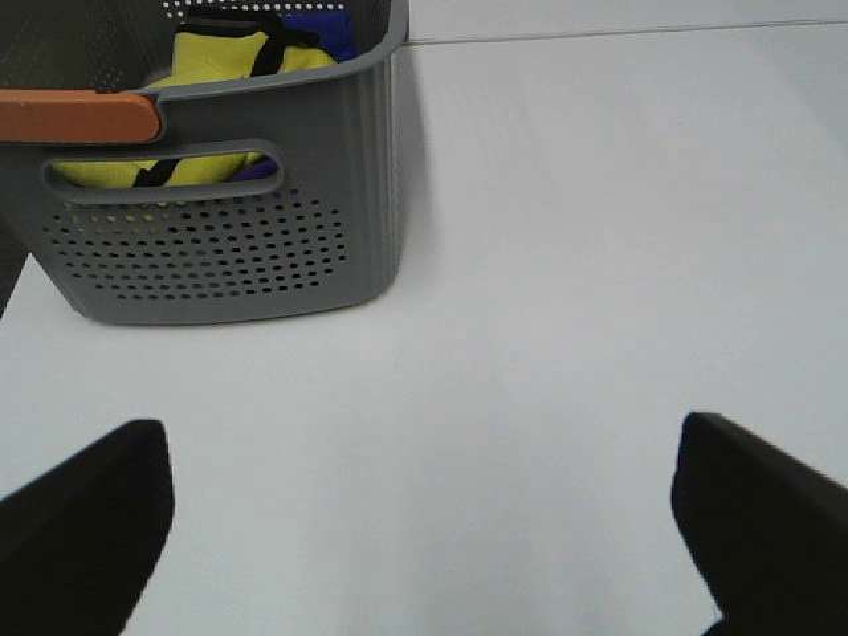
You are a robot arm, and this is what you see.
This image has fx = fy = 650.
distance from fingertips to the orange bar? The orange bar lies roughly 24.8 cm from the fingertips.
